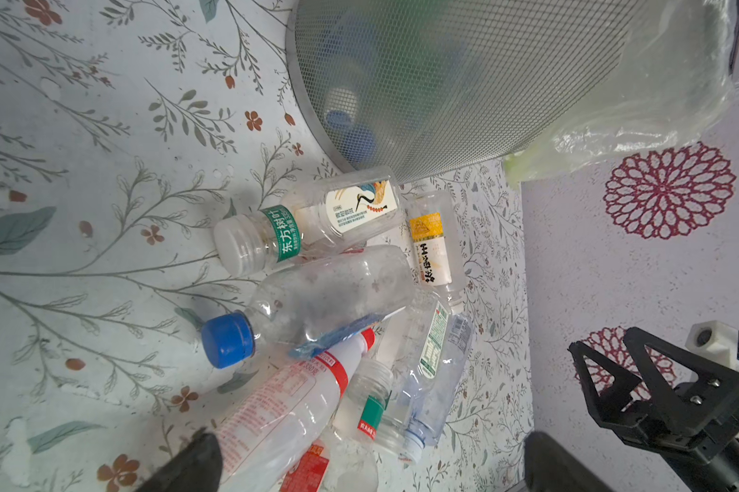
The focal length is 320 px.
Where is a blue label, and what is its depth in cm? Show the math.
Position in the image: (332, 338)
Edges: (292, 357), (383, 315)
Apparent size = √((383 - 292)² + (357 - 315)²) = 100 px
Actual size ≈ 8.1 cm
Distance = focal length · actual size / apparent size = 320 · 8.1 / 100 = 25.9 cm
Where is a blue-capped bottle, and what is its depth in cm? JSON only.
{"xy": [315, 302], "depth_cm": 23.0}
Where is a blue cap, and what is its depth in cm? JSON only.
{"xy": [226, 334], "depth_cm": 20.0}
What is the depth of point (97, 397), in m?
0.182
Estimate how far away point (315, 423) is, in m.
0.226
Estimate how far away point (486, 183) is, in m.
0.664
